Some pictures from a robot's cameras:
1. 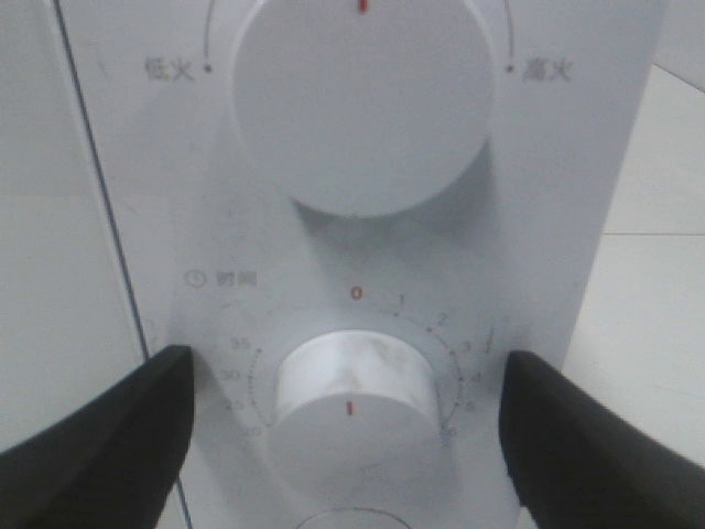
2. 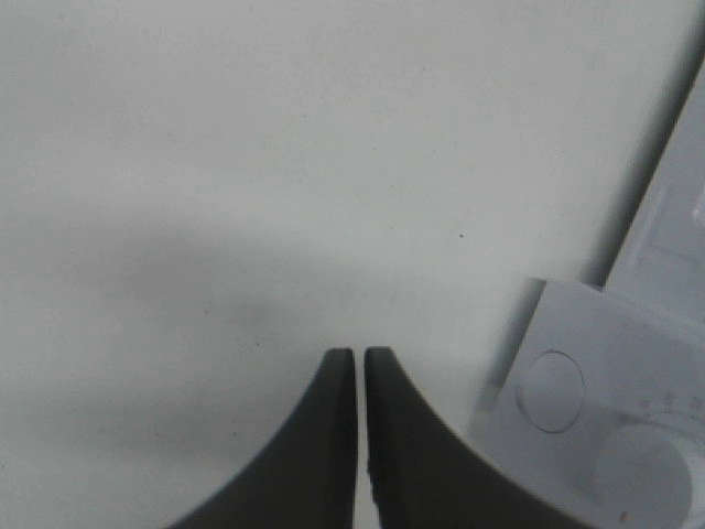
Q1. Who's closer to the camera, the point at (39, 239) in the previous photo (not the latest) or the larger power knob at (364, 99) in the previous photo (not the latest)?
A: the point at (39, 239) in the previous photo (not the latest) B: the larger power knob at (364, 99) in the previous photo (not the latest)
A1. B

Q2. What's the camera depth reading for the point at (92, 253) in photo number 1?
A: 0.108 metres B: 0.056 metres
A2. A

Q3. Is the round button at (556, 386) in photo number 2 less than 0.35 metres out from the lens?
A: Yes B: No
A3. A

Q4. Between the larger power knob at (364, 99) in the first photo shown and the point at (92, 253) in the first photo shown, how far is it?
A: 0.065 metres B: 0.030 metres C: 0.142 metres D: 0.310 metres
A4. A

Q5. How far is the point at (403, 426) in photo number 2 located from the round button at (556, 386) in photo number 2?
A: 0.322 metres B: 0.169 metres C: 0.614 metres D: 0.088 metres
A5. B

